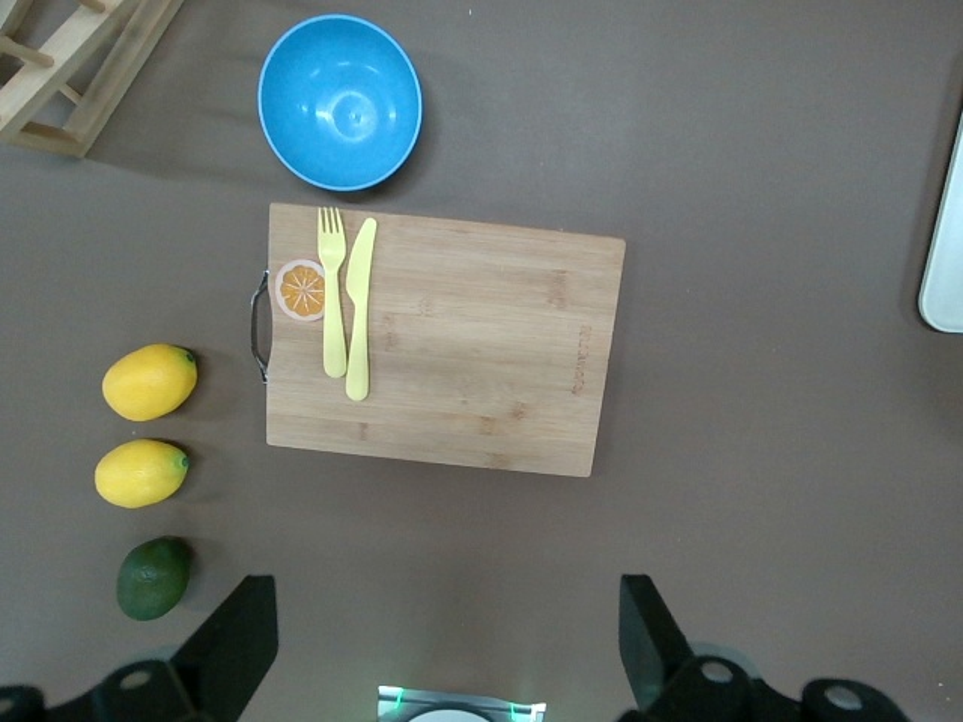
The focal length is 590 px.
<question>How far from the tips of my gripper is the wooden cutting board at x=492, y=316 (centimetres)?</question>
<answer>about 40.5 cm</answer>
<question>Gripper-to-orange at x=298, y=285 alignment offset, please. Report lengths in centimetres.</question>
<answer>16.4 cm left, then 10.5 cm up</answer>
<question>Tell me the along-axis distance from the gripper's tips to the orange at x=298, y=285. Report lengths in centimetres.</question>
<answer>about 38.5 cm</answer>
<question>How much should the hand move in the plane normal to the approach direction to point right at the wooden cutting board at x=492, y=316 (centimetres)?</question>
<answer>1.6 cm right, then 7.6 cm up</answer>
